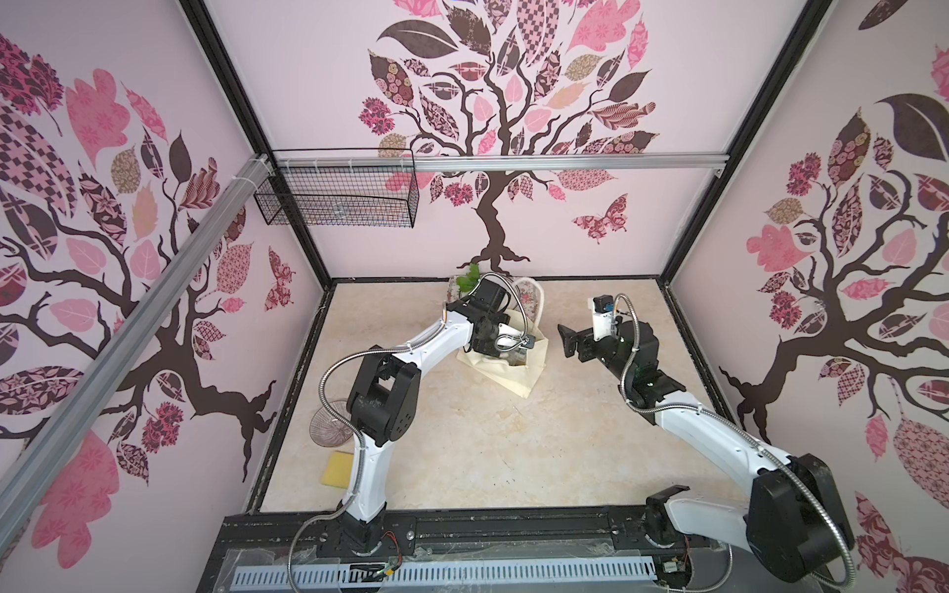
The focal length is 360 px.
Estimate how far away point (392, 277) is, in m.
1.278
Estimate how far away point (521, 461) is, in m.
0.854
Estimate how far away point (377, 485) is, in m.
0.620
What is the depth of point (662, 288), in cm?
123.4
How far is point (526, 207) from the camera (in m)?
1.082
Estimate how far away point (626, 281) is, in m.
1.239
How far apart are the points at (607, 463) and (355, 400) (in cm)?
61.3
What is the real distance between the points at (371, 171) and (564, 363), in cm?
73.7
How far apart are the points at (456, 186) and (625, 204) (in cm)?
51.1
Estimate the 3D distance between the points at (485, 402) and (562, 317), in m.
0.381
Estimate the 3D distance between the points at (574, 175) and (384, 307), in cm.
70.8
